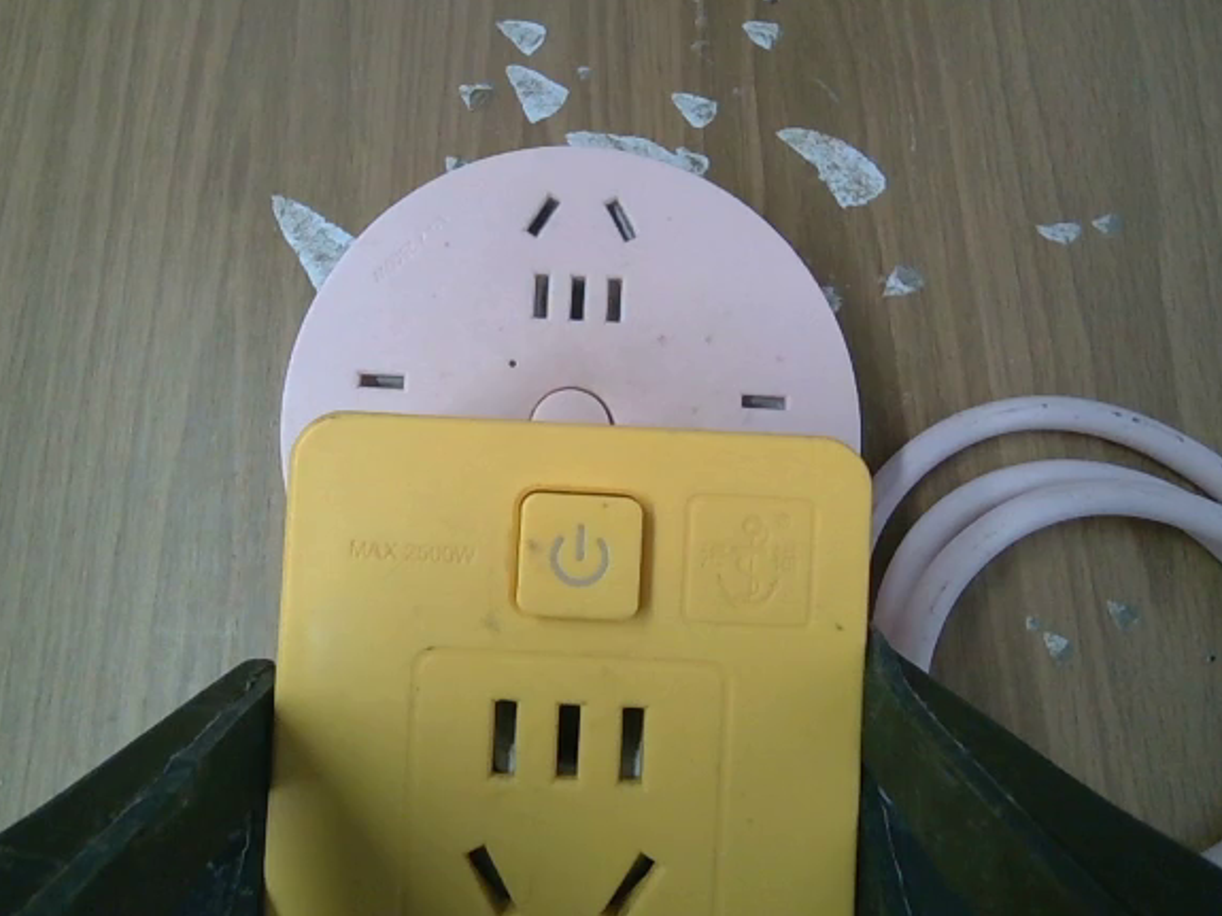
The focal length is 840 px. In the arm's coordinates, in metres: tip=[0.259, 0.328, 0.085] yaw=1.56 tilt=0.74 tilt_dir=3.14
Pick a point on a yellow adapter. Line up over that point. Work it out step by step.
Yellow adapter: at (574, 645)
Where the gripper would land: (562, 699)
Gap right in the picture ≈ 0.002 m
Gap up in the picture ≈ 0.006 m
Picture right, in the arm's axes = (cos(yaw), sin(yaw)) = (cos(1.56), sin(1.56)) = (0.011, 1.000)
Picture up, in the arm's axes = (-sin(yaw), cos(yaw)) = (-1.000, 0.011)
Move = gap right × picture right + gap up × picture up = 0.002 × (0.011, 1.000) + 0.006 × (-1.000, 0.011) = (-0.006, 0.002) m
New position = tip + move = (0.259, 0.328) + (-0.006, 0.002) = (0.253, 0.330) m
Distance to move = √((-0.006)² + 0.002²) = 0.006 m
Lined up already (within 0.02 m)? 0.006 < 0.02, so yes
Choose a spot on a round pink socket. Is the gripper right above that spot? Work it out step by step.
Round pink socket: at (574, 273)
Where the gripper would land: (562, 699)
Gap right in the picture ≈ 0.003 m
Gap up in the picture ≈ 0.071 m
Picture right, in the arm's axes = (cos(yaw), sin(yaw)) = (cos(1.56), sin(1.56)) = (0.011, 1.000)
Picture up, in the arm's axes = (-sin(yaw), cos(yaw)) = (-1.000, 0.011)
Move = gap right × picture right + gap up × picture up = 0.003 × (0.011, 1.000) + 0.071 × (-1.000, 0.011) = (-0.071, 0.004) m
New position = tip + move = (0.259, 0.328) + (-0.071, 0.004) = (0.188, 0.332) m
Distance to move = √((-0.071)² + 0.004²) = 0.071 m
Lined up (within 0.02 m)? 0.071 ≥ 0.02, so no
